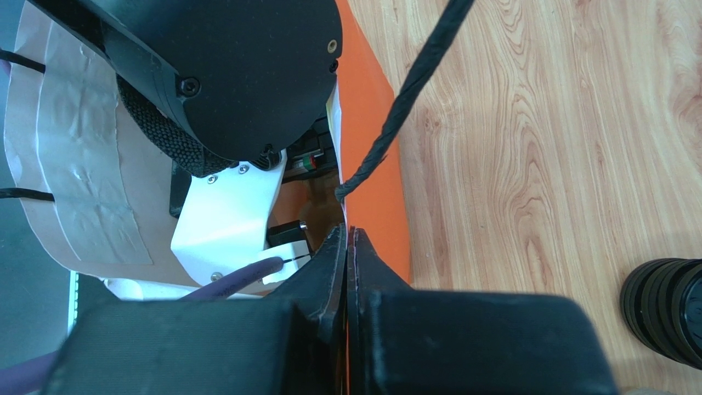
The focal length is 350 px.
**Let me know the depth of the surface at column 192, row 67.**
7.9 centimeters

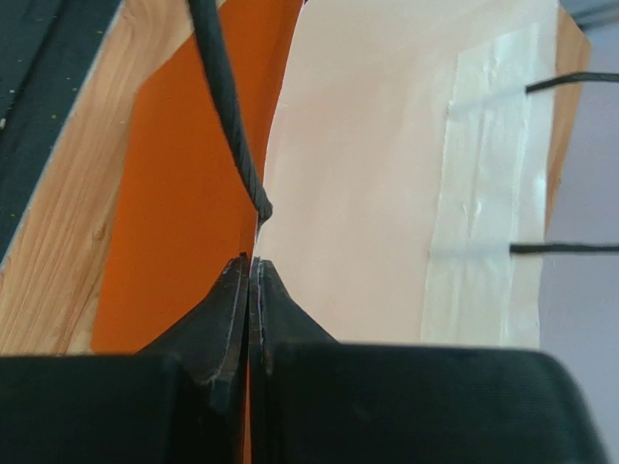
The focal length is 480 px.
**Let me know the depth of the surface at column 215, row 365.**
7.1 centimeters

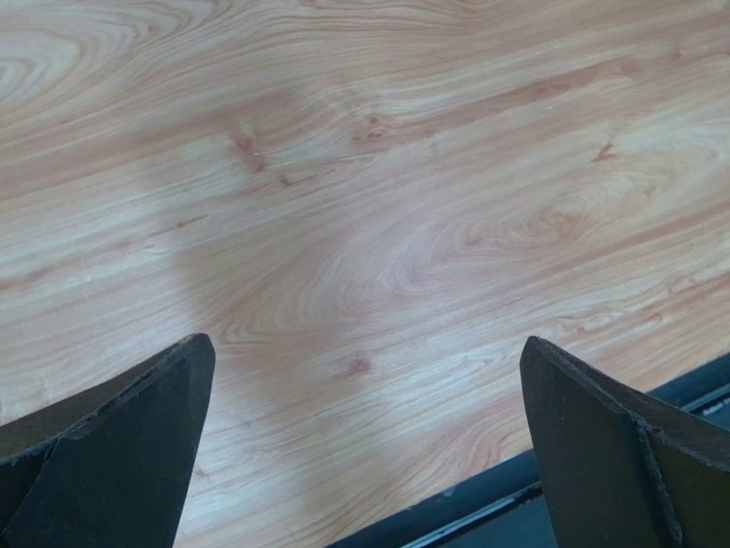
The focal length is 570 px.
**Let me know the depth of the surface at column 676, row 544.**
7.5 centimeters

